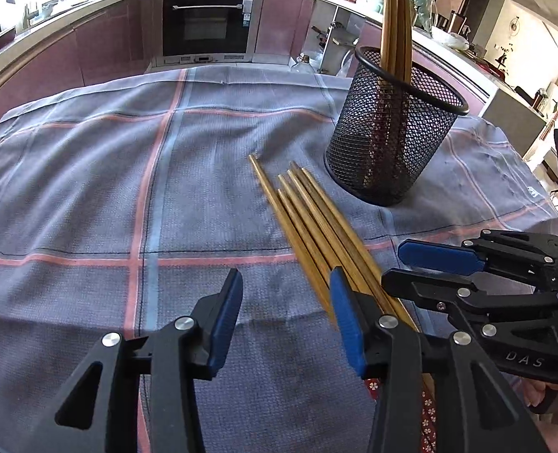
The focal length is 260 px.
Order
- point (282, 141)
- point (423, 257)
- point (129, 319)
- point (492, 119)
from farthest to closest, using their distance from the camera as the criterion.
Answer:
point (492, 119) → point (282, 141) → point (423, 257) → point (129, 319)

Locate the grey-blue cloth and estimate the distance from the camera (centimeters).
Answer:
(117, 189), 15.3 centimeters

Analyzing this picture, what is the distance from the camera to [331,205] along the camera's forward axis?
0.578 ft

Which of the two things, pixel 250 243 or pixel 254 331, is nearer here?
pixel 254 331

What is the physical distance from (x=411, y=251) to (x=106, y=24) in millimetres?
1388

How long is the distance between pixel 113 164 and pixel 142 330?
0.416 ft

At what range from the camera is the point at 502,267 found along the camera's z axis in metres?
0.12

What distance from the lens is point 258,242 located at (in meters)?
0.15

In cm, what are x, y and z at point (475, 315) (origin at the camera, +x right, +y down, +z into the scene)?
(9.1, 4.4, 8.8)

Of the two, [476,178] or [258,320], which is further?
[476,178]

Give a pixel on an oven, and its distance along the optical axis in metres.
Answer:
(204, 24), 1.580 metres

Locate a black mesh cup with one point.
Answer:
(396, 135)

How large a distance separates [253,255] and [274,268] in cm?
1.4

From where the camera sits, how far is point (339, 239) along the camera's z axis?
16.2 centimetres

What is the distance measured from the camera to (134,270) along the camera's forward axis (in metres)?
0.13

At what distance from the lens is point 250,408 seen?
0.10 metres

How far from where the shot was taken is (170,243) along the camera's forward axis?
0.463 ft

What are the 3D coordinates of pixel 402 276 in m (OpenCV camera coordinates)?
(0.068, 0.029, 0.128)

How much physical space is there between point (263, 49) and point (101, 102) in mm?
2258

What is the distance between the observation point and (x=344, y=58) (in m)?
1.38
